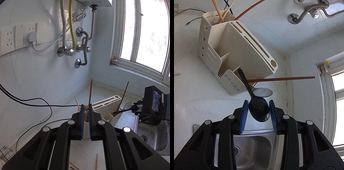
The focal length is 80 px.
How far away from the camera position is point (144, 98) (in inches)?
7.15

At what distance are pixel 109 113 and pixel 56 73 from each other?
1.090 ft

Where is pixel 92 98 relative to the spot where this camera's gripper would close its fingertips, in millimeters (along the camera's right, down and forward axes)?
(57, 64, 468)

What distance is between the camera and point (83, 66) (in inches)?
23.05

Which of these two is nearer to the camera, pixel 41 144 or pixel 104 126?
pixel 41 144

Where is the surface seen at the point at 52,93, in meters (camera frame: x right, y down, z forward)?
(-0.176, 0.048, 0.414)

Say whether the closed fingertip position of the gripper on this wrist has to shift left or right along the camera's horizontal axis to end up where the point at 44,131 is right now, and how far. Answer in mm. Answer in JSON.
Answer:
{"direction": "left", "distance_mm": 39}

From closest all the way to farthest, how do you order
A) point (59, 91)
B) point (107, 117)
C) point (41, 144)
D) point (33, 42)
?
point (41, 144) → point (33, 42) → point (107, 117) → point (59, 91)

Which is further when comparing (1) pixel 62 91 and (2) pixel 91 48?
(2) pixel 91 48

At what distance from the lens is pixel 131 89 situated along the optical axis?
599 mm

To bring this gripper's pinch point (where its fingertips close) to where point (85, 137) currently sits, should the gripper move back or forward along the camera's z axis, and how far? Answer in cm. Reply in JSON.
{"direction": "forward", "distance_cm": 18.5}

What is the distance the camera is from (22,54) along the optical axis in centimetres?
20.4

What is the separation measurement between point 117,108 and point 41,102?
0.39 meters

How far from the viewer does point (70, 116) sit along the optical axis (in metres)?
0.45

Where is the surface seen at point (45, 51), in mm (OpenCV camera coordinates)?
(-167, -143, 288)

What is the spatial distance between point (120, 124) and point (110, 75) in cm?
41.2

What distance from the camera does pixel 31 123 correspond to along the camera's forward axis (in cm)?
31.6

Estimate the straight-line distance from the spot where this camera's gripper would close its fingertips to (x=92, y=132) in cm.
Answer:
6.7

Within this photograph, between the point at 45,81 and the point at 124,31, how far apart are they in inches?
27.34

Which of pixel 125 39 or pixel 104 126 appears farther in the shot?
pixel 125 39

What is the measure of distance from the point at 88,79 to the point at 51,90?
0.41 m

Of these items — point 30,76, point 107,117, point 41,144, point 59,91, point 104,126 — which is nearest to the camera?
point 41,144

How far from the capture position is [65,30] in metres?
0.29

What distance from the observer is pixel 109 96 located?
63.0 centimetres

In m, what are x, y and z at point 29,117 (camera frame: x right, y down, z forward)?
(-0.277, 0.159, 0.306)

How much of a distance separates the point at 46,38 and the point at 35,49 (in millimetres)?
70

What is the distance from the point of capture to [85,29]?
1.444ft
